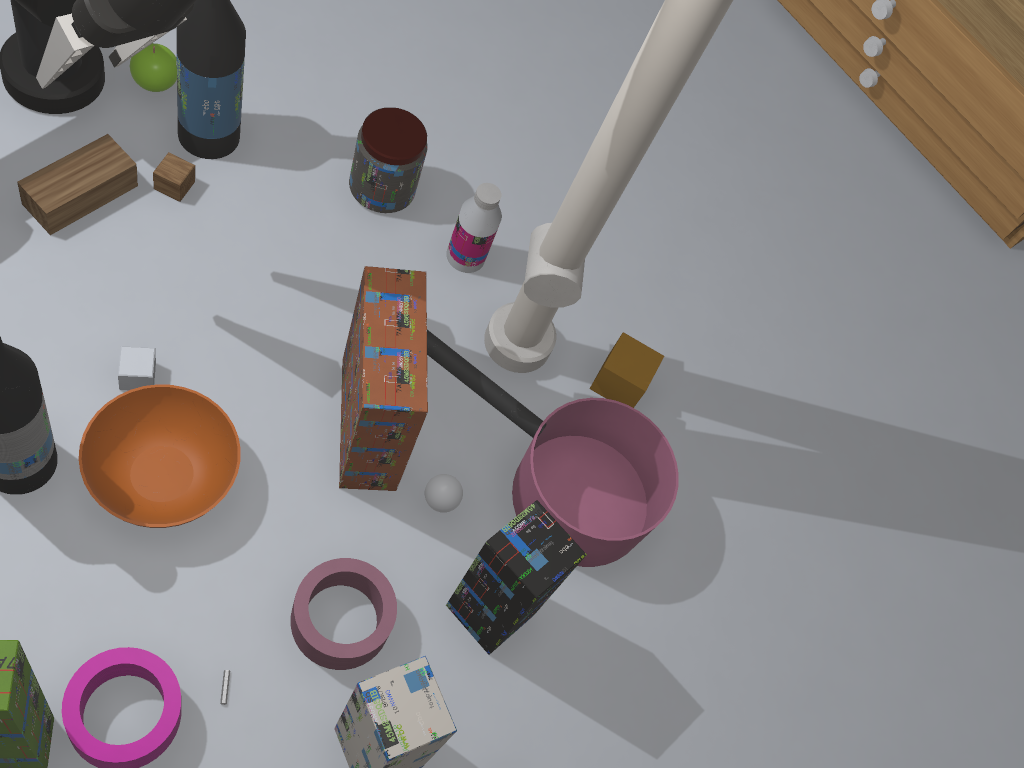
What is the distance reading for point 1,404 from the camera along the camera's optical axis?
1071mm

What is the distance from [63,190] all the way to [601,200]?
0.63m

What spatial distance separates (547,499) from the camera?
1.37 metres

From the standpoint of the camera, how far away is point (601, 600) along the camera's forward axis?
1.34m

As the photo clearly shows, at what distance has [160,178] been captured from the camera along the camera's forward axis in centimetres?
141.7

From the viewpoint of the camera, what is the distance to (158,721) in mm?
1123

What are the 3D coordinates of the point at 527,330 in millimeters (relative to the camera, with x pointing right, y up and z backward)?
(18, 62, -1387)

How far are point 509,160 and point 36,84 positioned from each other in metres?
0.59

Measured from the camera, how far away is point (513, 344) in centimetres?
142.1

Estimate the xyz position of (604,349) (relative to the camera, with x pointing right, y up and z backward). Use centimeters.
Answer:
(11.6, 4.3, -149.0)

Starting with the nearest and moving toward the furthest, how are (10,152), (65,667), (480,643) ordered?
(65,667) → (480,643) → (10,152)

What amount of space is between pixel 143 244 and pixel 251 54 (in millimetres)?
330

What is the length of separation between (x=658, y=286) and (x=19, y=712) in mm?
931

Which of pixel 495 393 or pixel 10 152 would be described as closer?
pixel 495 393

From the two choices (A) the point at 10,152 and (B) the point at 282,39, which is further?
(B) the point at 282,39

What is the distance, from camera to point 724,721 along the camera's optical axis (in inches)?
51.36

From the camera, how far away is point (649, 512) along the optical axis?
138.4 cm
